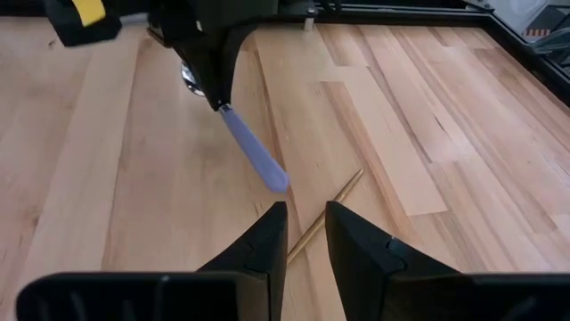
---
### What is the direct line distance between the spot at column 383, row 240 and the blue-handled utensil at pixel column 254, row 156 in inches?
6.4 in

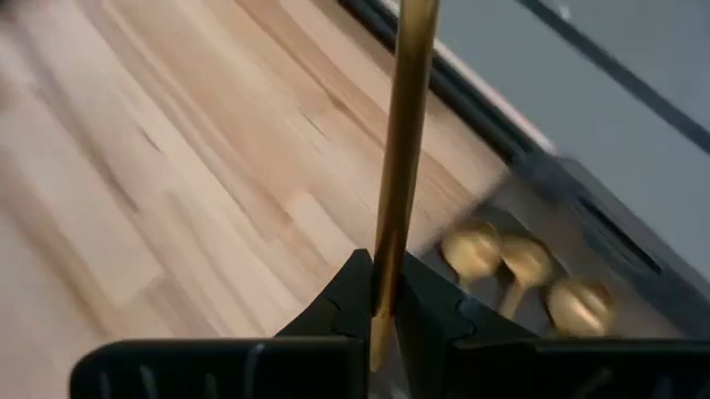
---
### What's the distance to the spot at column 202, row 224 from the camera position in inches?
10.7 in

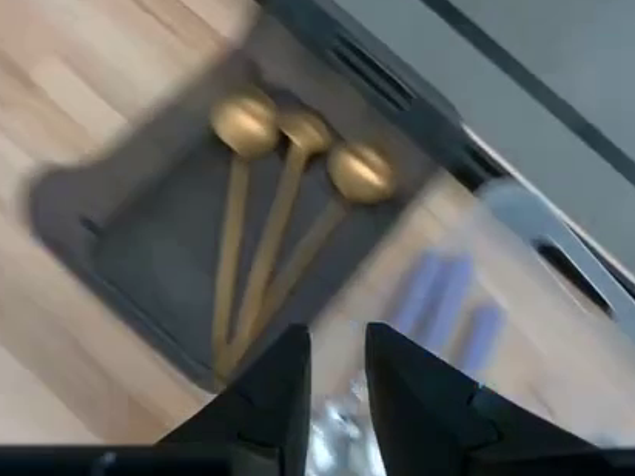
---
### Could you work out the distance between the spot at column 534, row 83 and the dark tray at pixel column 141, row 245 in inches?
49.4 in

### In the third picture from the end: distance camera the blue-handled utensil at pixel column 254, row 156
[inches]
9.0 in

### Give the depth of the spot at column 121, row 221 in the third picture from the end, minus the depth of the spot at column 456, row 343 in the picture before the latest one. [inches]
5.8 in

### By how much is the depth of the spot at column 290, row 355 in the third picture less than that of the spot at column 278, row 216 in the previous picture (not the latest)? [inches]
7.4 in

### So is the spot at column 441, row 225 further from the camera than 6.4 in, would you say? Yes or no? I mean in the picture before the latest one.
yes

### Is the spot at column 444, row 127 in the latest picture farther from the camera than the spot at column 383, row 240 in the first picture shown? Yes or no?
yes

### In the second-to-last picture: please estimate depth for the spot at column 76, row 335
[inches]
9.9 in

